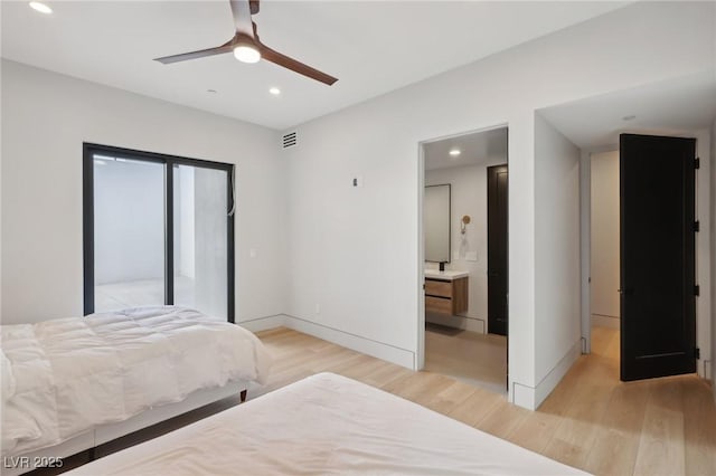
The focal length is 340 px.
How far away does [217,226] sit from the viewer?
15.3ft

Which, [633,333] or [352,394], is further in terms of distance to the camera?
[633,333]

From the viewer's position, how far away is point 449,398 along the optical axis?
2.93 m

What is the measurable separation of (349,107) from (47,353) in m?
3.61

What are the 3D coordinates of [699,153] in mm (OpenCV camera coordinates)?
(3324, -821, 3293)

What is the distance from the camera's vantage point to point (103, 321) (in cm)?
280

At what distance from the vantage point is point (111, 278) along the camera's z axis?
3.84 m

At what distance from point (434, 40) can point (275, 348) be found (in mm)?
3688

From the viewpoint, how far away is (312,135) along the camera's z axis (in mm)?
4676

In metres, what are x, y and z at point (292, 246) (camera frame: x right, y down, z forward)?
(-0.98, 0.13, 5.08)

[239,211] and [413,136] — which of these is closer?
[413,136]

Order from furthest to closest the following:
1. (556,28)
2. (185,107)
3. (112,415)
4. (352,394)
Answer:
(185,107)
(556,28)
(112,415)
(352,394)

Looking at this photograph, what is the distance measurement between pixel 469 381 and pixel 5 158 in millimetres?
4733

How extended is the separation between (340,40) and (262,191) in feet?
8.86

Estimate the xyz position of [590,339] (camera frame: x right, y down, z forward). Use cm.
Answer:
(280, 122, 408)

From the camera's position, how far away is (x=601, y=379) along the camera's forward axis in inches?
129

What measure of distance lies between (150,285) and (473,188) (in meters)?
4.52

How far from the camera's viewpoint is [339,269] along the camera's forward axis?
4.34 m

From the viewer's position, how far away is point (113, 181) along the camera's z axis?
12.5ft

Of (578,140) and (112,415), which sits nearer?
(112,415)

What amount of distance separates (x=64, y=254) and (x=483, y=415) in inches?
163

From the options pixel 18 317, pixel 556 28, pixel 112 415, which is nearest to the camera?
pixel 112 415

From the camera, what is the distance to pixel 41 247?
3.23 meters
